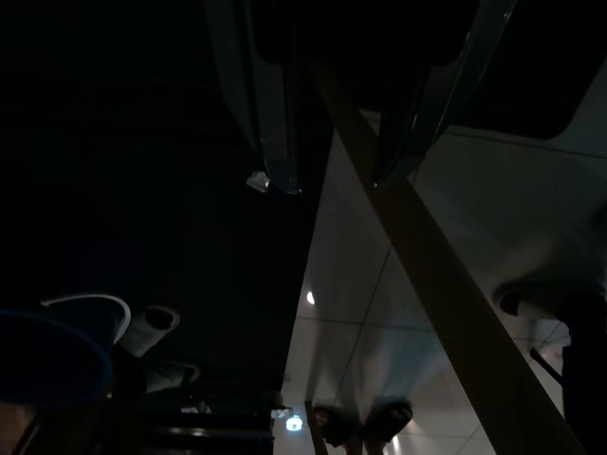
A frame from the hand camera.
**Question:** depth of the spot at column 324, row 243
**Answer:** Measured from the camera, the spot at column 324, row 243 is 0.898 meters away.

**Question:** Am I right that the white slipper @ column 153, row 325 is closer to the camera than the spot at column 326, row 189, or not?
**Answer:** no

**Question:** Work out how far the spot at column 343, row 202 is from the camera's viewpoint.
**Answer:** The spot at column 343, row 202 sits 0.838 meters from the camera.

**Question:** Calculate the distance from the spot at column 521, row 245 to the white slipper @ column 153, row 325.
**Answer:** The distance of the spot at column 521, row 245 from the white slipper @ column 153, row 325 is about 0.961 meters.

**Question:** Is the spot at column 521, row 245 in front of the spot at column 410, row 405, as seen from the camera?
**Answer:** yes

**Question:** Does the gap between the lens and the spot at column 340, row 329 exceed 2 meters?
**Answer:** no

